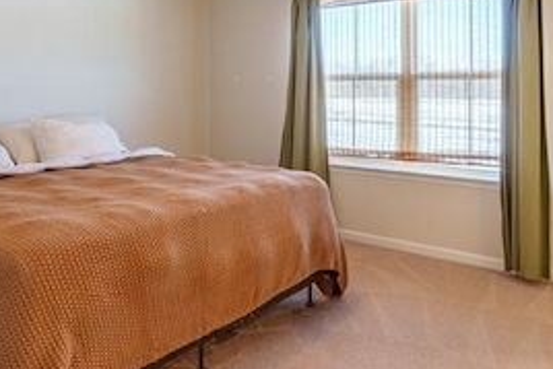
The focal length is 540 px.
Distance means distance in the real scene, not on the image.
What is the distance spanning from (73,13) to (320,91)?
7.13 feet

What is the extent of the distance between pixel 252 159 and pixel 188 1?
169 cm

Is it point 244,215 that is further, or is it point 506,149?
point 506,149

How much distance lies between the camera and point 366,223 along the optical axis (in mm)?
4712

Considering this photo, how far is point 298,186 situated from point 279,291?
0.57m

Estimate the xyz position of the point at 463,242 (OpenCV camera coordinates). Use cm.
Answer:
(131, 37, 427)

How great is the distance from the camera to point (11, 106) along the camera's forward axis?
375cm

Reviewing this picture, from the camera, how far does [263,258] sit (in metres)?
2.77

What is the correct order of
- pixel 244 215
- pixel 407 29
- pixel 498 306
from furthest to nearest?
pixel 407 29 > pixel 498 306 > pixel 244 215

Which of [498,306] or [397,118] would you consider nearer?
[498,306]

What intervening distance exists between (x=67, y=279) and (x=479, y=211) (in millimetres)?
3160

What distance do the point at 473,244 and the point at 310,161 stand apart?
4.47 ft

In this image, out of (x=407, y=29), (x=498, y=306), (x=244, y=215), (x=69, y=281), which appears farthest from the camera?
(x=407, y=29)

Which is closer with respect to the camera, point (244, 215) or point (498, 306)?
point (244, 215)

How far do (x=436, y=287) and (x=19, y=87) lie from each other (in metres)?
3.19

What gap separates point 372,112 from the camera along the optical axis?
4.63 m

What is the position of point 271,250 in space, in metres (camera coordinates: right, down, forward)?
(-0.05, 0.30, 2.83)

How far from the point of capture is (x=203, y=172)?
131 inches

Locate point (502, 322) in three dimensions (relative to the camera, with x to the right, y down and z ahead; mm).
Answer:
(1182, 697, 3288)

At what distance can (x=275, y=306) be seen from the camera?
3327 millimetres

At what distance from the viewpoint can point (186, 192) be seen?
267 cm

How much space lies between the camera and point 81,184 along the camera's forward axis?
2912mm

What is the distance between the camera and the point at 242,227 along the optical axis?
2.65 meters
